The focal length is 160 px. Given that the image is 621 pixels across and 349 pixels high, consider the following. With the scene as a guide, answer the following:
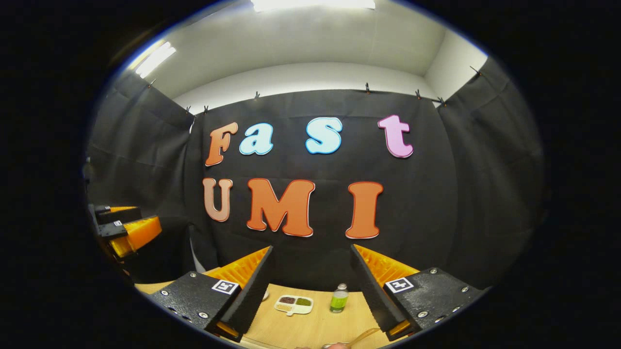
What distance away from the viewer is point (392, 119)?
70.7cm

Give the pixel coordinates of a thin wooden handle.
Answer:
[363,335]

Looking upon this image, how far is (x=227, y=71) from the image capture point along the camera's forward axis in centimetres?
137.2

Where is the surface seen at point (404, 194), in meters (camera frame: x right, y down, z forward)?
(0.427, 0.087, 0.626)

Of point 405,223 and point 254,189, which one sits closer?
point 405,223

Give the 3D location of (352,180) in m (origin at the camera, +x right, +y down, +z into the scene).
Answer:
(0.184, 0.016, 0.682)

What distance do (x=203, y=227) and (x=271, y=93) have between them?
133.8 cm

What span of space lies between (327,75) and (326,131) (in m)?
1.016

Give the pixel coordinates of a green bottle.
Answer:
(338,298)

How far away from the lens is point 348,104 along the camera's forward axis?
2.521 feet

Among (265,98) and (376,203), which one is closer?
(376,203)

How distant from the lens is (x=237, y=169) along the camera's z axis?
2.615 feet

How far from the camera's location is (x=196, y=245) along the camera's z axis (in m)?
0.698

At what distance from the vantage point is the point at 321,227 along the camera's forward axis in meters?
0.672

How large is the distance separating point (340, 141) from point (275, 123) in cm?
38.3

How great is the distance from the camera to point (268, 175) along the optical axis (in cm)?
75.9

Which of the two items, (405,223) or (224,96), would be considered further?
(224,96)

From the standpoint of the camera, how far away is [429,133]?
651mm

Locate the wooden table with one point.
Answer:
(301, 327)

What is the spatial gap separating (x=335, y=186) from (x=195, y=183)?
858 millimetres
